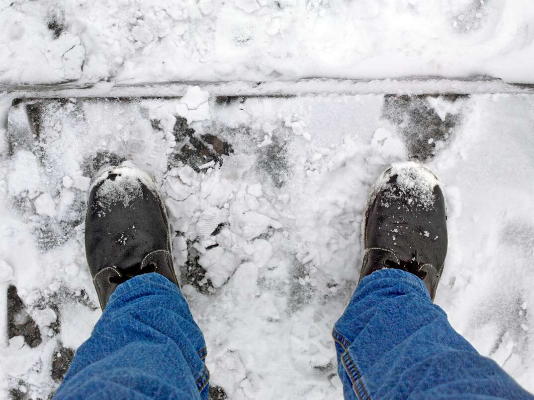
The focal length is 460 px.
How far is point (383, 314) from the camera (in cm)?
49.1
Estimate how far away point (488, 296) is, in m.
0.62
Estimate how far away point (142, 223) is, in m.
0.60
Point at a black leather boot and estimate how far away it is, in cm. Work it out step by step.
Position in the image: (126, 230)
Endpoints: (105, 307), (125, 166)
Span in pixels = sqrt((125 - 105)^2 + (307 - 166)^2) = 142 px
Real span: about 18.5 cm
Depth = focal length * real span / span in pixels = 460 * 18.5 / 142 = 59.9 cm
